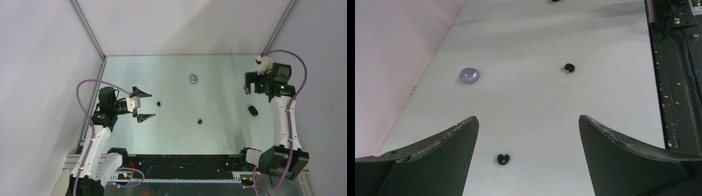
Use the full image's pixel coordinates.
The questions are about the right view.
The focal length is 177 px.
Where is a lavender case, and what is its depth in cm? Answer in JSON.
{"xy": [469, 75], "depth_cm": 51.7}
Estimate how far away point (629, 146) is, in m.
0.081
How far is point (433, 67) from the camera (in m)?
0.639
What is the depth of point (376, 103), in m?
0.522
